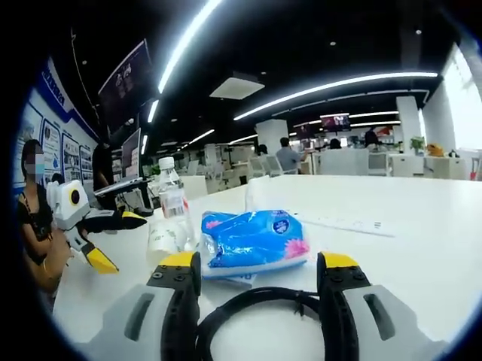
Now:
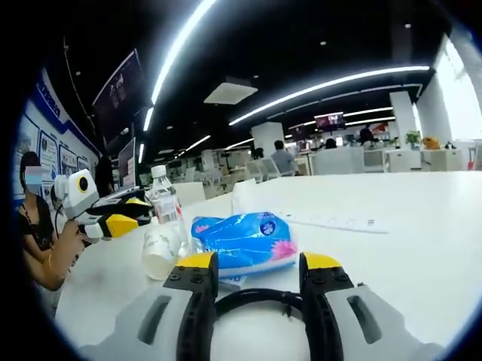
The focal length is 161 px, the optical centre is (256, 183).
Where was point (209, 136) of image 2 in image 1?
[213, 130]
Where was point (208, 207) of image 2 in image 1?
[212, 203]
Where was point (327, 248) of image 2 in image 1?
[336, 248]
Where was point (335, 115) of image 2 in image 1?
[341, 116]
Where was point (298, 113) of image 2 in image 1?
[303, 111]
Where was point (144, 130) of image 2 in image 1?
[149, 122]
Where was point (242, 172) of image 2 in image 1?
[244, 168]
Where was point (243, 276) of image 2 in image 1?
[254, 274]
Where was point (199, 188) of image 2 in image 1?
[202, 182]
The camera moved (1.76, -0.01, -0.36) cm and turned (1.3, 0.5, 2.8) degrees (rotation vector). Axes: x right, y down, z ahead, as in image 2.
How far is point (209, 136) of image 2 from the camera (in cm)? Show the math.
In image 1: (213, 130)
Lens distortion: small
Corrected for the turn = (213, 130) rotated by (-1.3, -0.5, -2.8) degrees = (209, 136)
Disparity in x = 209 - 209 = 0 px, too small to triangulate
Depth by eye ≈ 506.2 cm
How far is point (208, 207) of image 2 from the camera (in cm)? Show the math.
In image 1: (212, 203)
Lens distortion: small
Corrected for the turn = (212, 203) rotated by (-1.3, -0.5, -2.8) degrees = (211, 209)
Disparity in x = 211 - 208 = 3 px, too small to triangulate
Depth by eye ≈ 63.8 cm
